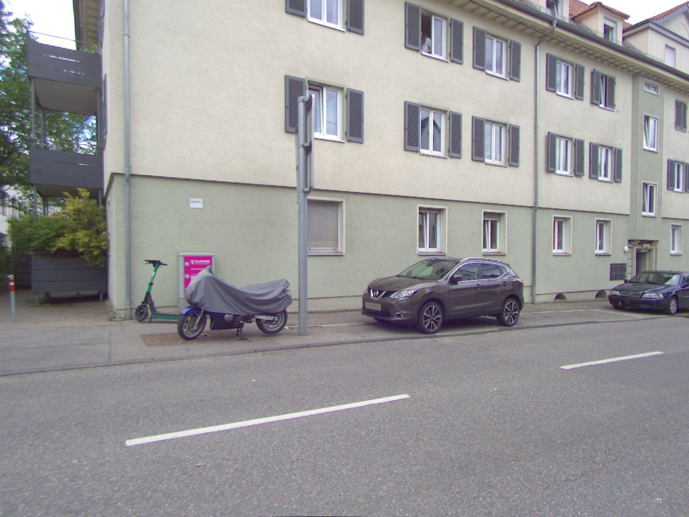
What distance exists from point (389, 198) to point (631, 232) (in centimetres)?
1327

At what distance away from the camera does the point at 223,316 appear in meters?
7.46

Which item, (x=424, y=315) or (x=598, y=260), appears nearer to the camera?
(x=424, y=315)

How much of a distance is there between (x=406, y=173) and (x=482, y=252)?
4.06 m

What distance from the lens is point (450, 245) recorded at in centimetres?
1398

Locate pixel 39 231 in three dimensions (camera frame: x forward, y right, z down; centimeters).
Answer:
(1135, -849, -73)

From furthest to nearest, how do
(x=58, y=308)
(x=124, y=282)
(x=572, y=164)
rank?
(x=572, y=164) > (x=58, y=308) > (x=124, y=282)

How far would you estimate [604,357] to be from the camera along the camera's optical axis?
7.10 m

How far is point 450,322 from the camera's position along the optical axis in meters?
10.4

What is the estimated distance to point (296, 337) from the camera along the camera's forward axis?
7.95m

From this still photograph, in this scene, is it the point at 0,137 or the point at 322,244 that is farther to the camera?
the point at 0,137

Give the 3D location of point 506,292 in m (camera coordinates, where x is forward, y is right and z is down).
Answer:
(10.96, 4.08, 0.84)

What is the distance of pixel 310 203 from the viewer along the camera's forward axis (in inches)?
450

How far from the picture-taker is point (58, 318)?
8985mm

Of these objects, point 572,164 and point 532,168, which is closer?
point 532,168

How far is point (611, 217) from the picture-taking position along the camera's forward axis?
747 inches

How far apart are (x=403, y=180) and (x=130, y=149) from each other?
24.5 feet

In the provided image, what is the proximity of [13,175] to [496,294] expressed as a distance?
18561 millimetres

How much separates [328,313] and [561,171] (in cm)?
1185

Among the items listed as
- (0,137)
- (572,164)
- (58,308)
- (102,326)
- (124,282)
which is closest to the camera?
(102,326)

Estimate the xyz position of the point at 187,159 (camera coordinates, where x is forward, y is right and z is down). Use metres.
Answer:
(9.47, -3.58, -2.17)

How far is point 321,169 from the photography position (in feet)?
37.2

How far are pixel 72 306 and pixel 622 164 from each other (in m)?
21.8
